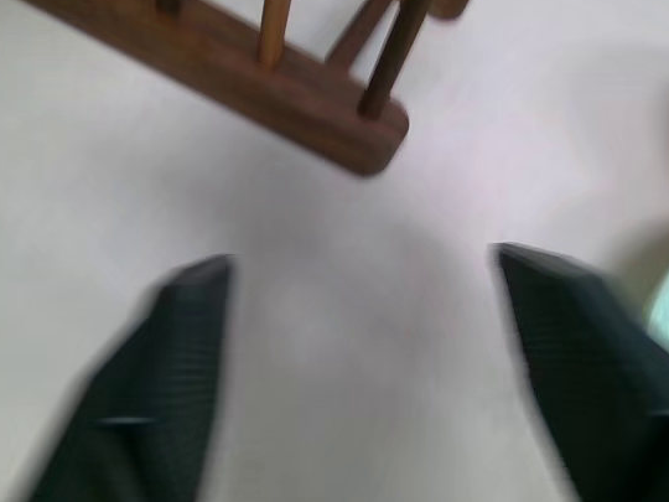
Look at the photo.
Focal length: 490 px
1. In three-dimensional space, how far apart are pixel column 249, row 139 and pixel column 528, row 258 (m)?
0.116 m
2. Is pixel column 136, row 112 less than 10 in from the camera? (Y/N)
Y
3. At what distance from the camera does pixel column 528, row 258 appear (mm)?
93 mm
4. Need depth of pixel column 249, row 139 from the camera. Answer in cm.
17.8 cm
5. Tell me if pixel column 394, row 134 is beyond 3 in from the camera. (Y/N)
Y
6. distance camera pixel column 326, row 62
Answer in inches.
7.1 in
